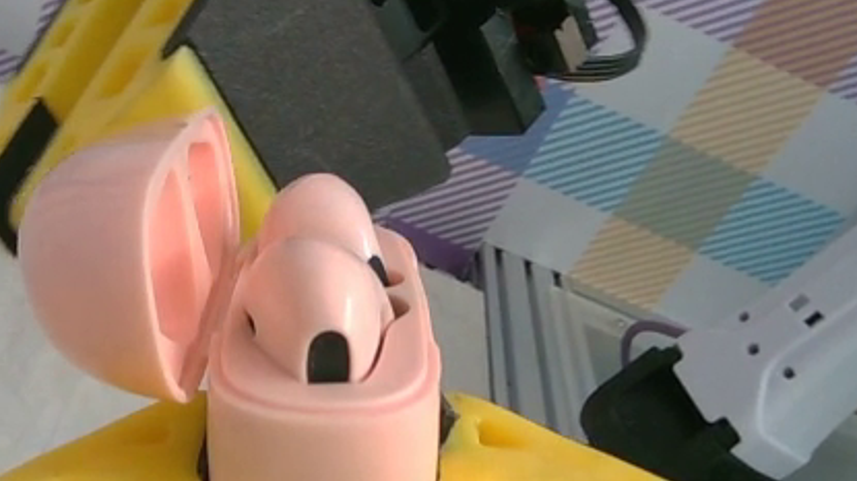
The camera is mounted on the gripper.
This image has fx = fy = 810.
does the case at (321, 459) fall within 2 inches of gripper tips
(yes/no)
yes
